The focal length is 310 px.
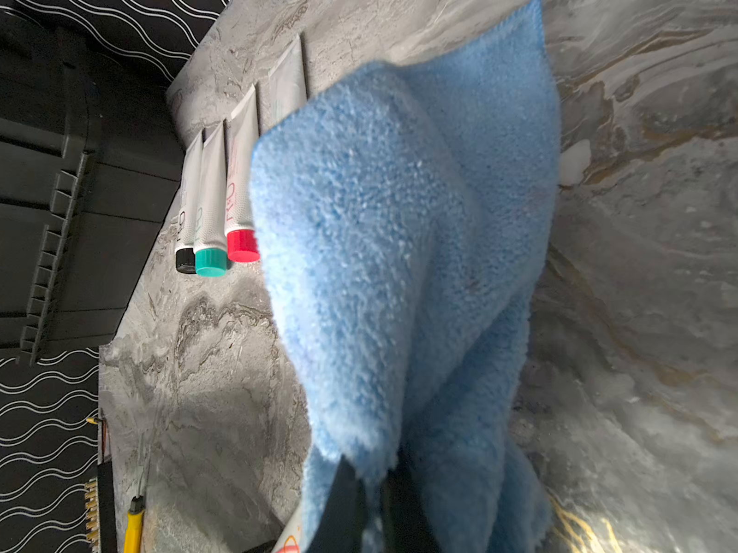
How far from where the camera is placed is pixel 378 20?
8.45 inches

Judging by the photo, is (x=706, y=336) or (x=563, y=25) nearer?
(x=706, y=336)

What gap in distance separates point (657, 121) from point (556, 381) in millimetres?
111

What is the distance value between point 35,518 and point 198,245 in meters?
0.67

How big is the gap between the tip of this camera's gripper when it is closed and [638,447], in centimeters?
11.0

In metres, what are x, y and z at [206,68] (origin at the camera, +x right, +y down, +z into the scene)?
(-0.201, -0.241, 0.385)

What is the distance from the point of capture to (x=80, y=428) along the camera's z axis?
646mm

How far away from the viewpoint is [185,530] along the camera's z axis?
0.36 meters

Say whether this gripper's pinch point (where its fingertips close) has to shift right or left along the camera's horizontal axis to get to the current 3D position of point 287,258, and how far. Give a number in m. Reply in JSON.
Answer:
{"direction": "left", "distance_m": 0.025}

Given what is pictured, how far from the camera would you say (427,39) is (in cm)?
19.0

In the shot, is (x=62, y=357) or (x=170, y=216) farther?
(x=62, y=357)

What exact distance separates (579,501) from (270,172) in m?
0.17

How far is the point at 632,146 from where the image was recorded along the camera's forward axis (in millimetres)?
127

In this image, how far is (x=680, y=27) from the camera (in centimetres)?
11.9

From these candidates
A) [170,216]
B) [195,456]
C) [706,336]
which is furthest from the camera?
[170,216]

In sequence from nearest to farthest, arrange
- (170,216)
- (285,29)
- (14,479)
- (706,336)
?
(706,336), (285,29), (170,216), (14,479)

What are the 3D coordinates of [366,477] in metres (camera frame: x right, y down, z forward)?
(-0.001, 0.044, 0.073)

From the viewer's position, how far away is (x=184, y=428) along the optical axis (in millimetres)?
382

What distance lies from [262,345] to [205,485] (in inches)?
7.03

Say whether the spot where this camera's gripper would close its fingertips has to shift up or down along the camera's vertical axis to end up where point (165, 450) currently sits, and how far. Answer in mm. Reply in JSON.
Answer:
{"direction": "down", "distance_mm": 162}

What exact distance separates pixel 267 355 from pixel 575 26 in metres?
0.29

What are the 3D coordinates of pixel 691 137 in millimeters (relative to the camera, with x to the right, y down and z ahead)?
(125, -51, 116)

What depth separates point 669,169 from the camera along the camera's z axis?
0.12 metres

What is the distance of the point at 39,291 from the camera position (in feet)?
1.38

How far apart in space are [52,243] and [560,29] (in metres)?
0.53

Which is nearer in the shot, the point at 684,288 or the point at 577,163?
the point at 684,288

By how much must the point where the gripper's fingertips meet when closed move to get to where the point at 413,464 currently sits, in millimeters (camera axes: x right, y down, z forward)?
(9, -3, -13)
